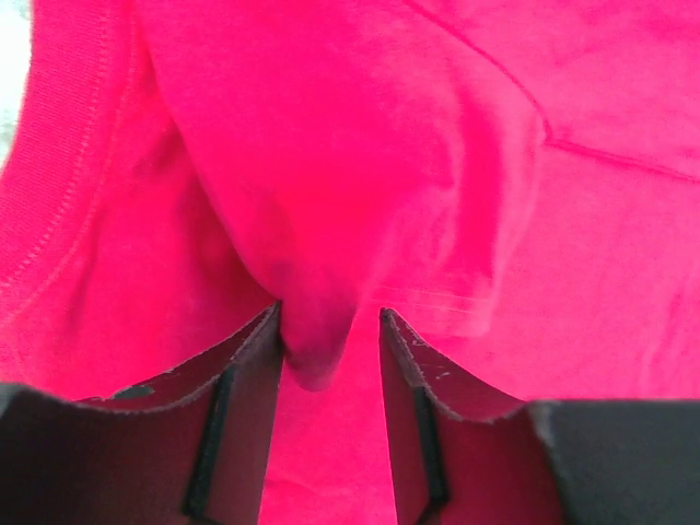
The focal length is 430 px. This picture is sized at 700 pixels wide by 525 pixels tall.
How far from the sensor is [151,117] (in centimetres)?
14.4

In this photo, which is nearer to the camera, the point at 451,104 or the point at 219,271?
the point at 219,271

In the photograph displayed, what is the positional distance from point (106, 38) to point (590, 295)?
307 millimetres

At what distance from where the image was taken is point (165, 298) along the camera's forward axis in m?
0.163

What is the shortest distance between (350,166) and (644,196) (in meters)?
0.240

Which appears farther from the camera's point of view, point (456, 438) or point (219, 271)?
point (219, 271)

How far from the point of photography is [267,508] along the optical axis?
0.700ft

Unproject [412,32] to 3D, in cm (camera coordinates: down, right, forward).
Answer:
(-9.7, 2.7, 17.6)

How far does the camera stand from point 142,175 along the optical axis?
0.148m

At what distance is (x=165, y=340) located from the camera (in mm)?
167

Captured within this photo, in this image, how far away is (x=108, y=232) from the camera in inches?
5.79

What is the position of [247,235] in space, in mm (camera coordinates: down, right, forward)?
(-11, -38, 161)

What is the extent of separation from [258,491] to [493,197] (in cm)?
16.8

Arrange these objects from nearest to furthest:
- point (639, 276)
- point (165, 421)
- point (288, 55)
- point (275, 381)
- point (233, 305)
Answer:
1. point (165, 421)
2. point (275, 381)
3. point (288, 55)
4. point (233, 305)
5. point (639, 276)

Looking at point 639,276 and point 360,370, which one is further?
point 639,276

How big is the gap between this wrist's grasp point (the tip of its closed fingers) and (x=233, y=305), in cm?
4.8

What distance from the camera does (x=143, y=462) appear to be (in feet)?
0.176

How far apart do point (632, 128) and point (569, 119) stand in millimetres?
61

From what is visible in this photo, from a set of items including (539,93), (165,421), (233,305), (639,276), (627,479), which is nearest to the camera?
(627,479)

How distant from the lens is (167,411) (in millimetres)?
57

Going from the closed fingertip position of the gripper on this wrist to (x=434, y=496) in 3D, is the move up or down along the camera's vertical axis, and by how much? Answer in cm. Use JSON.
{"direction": "down", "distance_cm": 1.7}

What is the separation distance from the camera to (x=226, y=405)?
0.080 metres

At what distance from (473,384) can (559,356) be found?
25.1 centimetres

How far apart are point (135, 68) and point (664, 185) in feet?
1.109

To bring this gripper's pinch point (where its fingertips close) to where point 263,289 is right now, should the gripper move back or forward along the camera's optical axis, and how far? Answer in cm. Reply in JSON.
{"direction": "forward", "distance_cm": 2.4}

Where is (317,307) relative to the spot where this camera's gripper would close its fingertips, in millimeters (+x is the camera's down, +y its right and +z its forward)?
(-1, -6, 18)

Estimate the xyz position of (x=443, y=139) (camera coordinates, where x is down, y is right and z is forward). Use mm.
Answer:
(-57, 43, 192)
